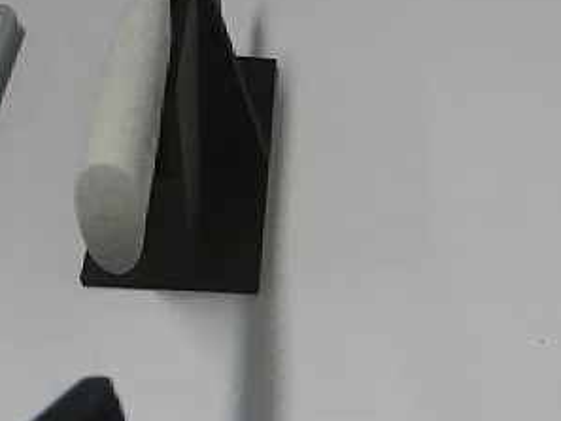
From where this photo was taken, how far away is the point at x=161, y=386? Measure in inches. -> 15.1
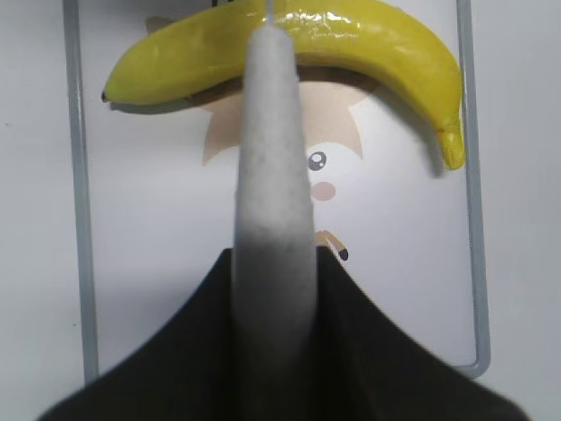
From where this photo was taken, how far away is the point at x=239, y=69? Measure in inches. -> 8.1
